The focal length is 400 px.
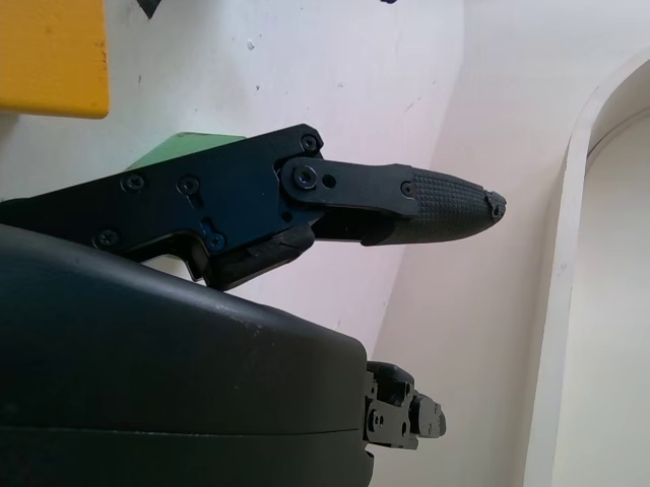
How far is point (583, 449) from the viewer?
73.1 cm

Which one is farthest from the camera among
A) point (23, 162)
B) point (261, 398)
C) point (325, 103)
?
point (325, 103)

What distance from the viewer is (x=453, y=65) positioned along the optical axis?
2.852 ft

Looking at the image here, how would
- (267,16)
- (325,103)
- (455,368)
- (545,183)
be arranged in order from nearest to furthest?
(267,16)
(325,103)
(455,368)
(545,183)

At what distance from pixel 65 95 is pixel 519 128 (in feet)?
3.649

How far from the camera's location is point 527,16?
42.90 inches

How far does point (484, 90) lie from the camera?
1074 mm

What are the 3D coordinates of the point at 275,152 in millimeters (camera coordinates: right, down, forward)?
(-13, -21, 90)

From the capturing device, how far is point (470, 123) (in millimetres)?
1056

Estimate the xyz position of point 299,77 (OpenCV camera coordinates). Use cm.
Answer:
(-2.7, -13.2, 31.5)

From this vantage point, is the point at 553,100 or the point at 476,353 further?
the point at 553,100

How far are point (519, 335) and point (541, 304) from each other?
0.336 ft

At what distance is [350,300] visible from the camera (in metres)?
0.520

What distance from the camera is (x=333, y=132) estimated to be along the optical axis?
0.387 metres

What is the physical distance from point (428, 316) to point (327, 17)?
652 millimetres

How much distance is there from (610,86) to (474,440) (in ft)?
2.504

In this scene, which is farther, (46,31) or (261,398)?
(46,31)

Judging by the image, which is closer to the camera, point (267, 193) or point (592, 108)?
point (267, 193)

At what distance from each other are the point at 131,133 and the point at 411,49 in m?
0.501

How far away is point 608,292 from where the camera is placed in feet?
2.736

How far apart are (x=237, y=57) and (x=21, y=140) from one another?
0.450 feet

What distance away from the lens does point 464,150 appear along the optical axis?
1032mm

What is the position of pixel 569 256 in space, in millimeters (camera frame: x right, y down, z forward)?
(414, 20, 697)
